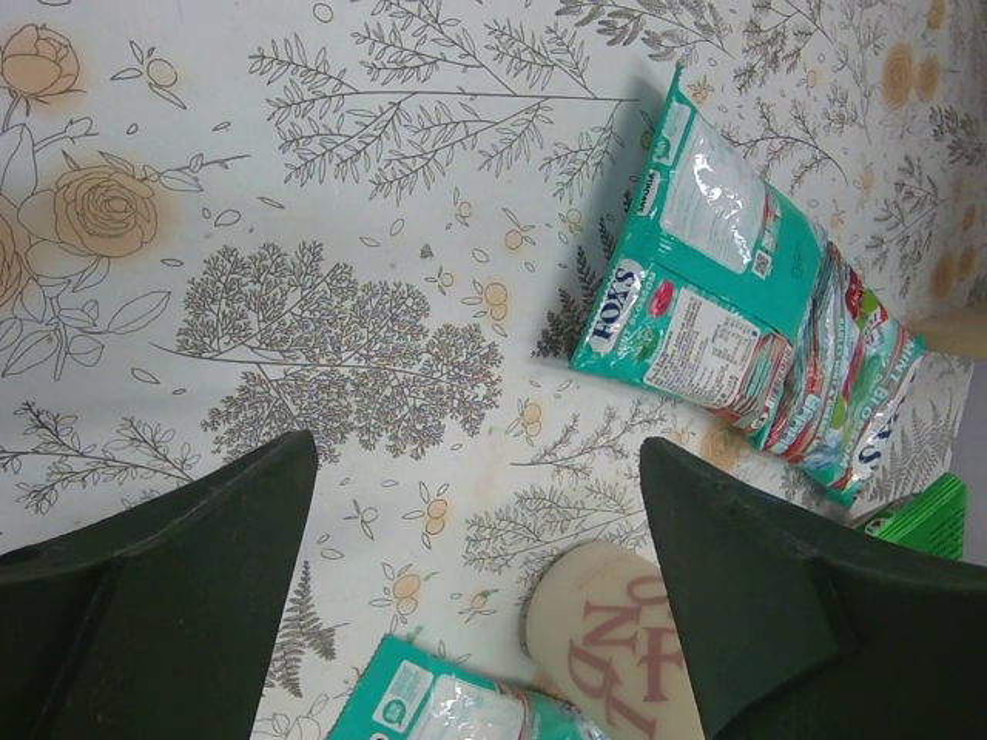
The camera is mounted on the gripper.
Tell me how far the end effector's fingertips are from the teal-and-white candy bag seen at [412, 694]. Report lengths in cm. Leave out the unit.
17.0
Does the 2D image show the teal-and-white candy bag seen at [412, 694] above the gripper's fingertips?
no
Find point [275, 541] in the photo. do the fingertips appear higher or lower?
higher
